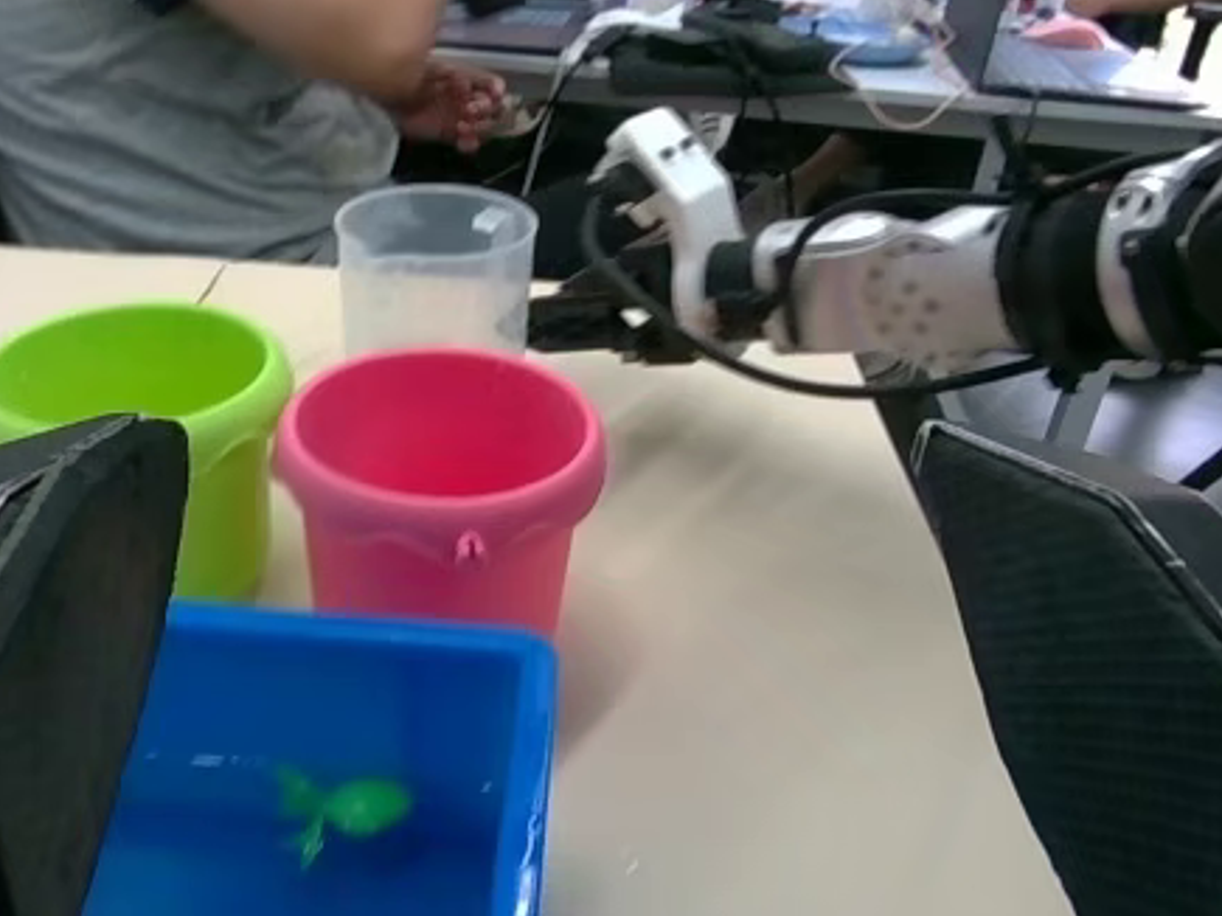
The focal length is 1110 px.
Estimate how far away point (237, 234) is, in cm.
100.5
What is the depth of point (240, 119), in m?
0.972
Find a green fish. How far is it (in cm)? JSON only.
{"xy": [366, 807], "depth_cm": 32.2}
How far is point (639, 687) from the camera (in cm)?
39.8
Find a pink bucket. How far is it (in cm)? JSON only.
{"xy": [478, 526], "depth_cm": 36.0}
